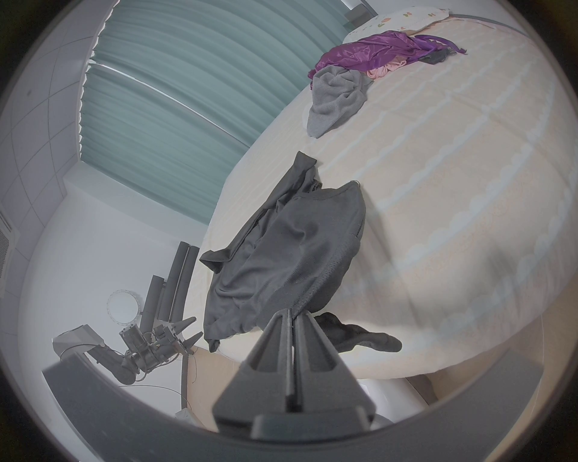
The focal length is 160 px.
Identify whichever of the spot at (167, 163) and the spot at (164, 349) lies farther from the camera. the spot at (167, 163)
Which one's nearer, the spot at (184, 118) or the spot at (243, 293)? the spot at (243, 293)
Of the spot at (229, 368) and the spot at (165, 164), which is a longer way from the camera? the spot at (165, 164)
Could you tell me how far apart the spot at (167, 163) and the spot at (184, 118) really are? A rough figure will do. Write numbers in words. sixty-seven centimetres
